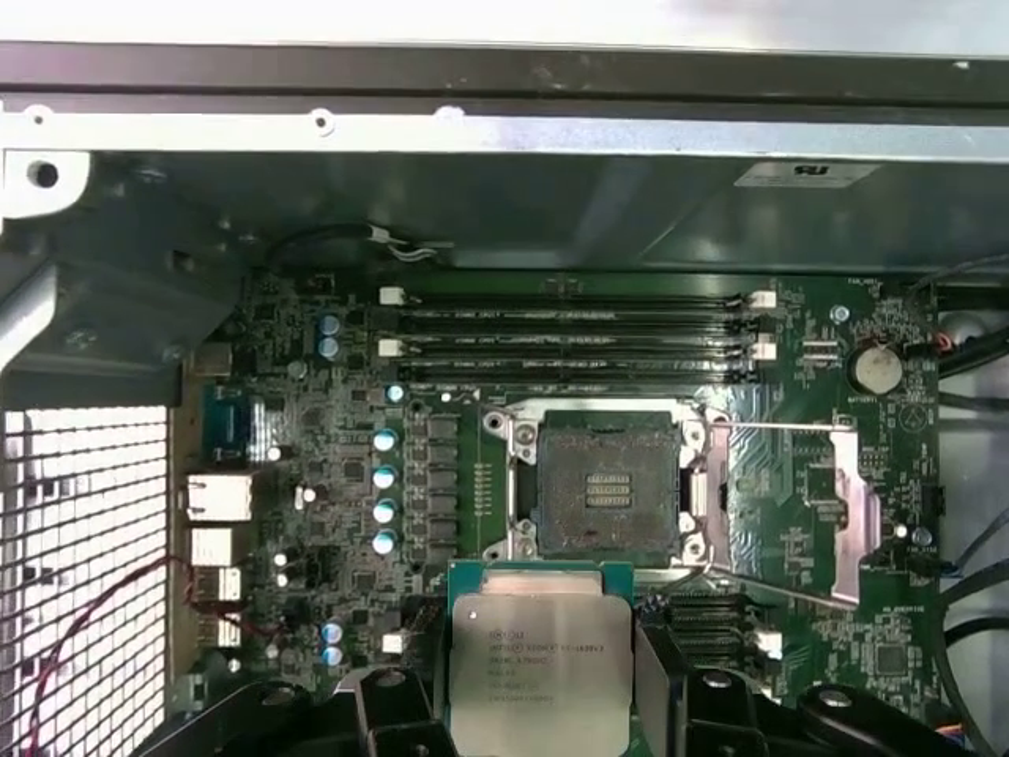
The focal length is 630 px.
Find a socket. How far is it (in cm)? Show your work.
Pixel: (607, 481)
Endpoints: (538, 488), (677, 488)
Size in the image = 677 - 538 = 139 px
Actual size ~ 5.7 cm
Distance from the camera = focal length * actual size / size in the image = 630 * 5.7 / 139 = 25.8 cm
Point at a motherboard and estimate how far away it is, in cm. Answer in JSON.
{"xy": [316, 472], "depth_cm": 25.8}
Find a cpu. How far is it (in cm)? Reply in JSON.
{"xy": [539, 655], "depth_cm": 14.6}
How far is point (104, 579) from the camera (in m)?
0.183
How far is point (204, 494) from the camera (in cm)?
22.8
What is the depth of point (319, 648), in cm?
25.6
